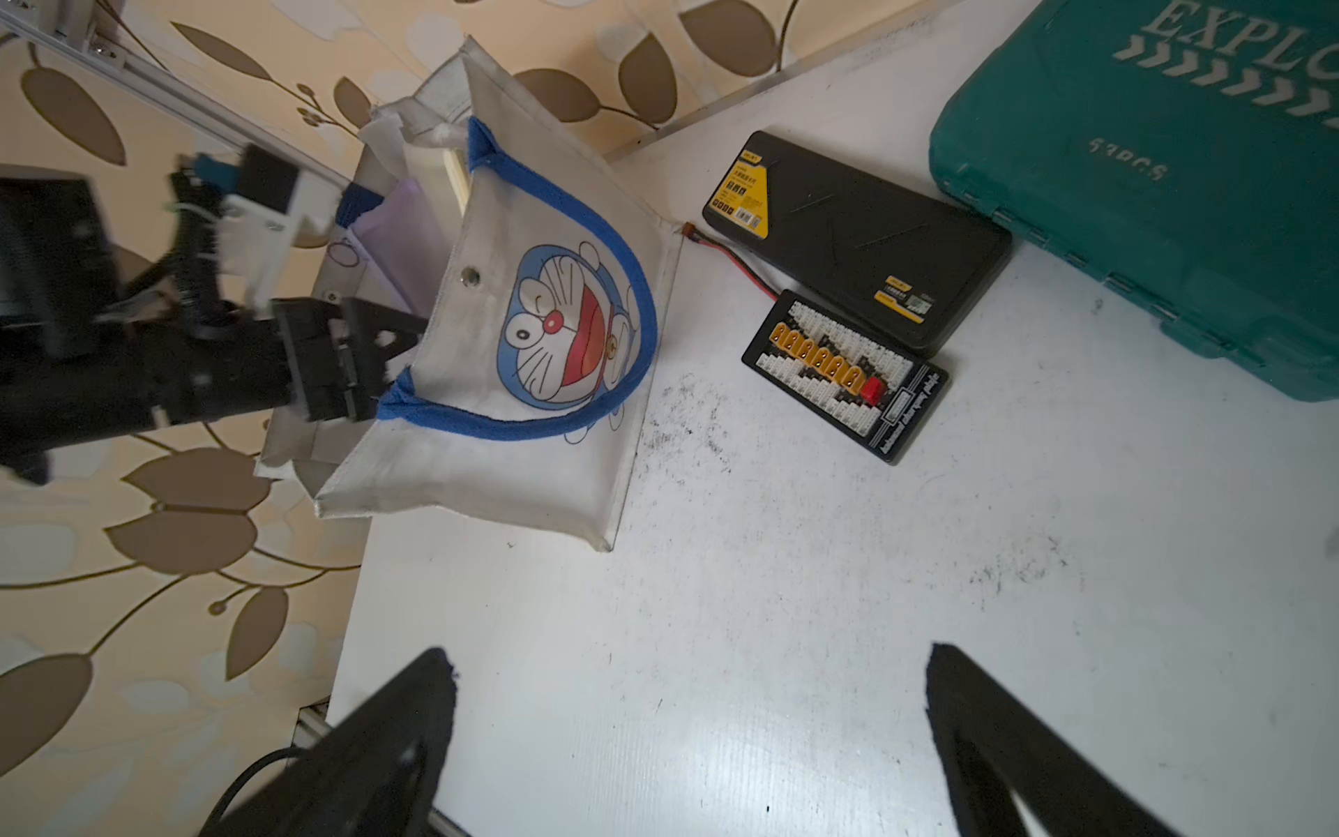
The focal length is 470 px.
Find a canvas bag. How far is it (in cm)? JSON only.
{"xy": [504, 431], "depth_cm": 30.2}
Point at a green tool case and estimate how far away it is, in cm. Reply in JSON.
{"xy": [1137, 134], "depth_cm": 24.4}
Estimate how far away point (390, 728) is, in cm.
7.7
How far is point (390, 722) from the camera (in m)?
0.08
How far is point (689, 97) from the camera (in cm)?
50.5
